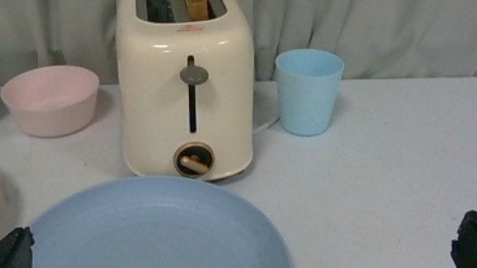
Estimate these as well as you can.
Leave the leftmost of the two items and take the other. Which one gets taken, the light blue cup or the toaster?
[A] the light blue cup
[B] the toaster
A
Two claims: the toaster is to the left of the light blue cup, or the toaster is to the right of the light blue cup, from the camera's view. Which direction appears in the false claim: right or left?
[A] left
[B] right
B
